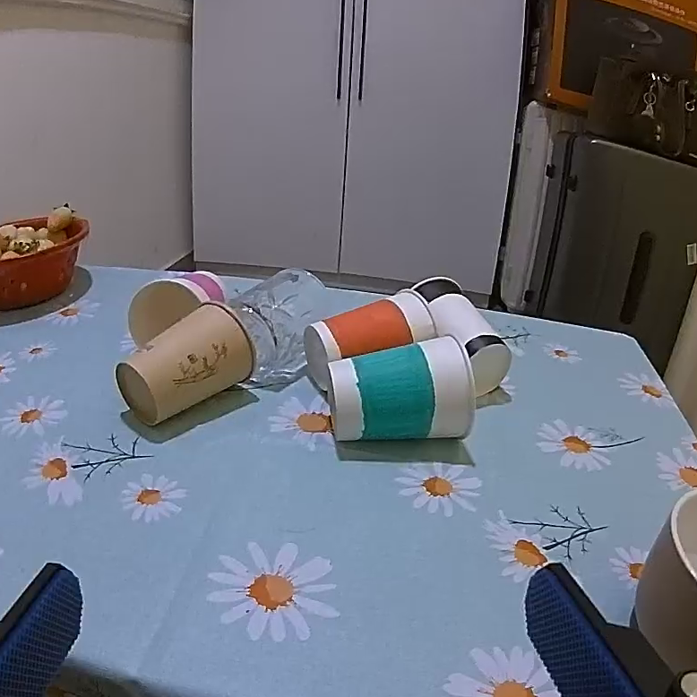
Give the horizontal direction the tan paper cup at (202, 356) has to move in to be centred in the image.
Right
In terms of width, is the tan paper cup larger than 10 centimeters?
No
